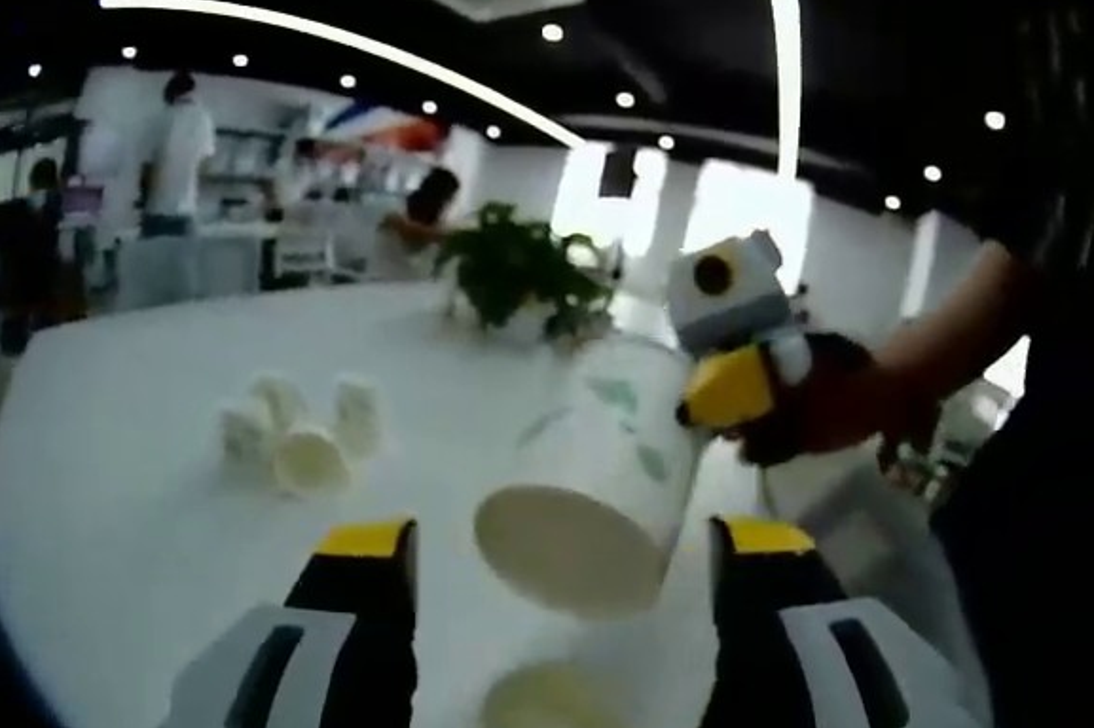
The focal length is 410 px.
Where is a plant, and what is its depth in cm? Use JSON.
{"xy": [514, 264], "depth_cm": 77.0}
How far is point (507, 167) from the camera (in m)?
6.183
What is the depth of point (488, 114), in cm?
554.4
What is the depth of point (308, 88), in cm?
357.3
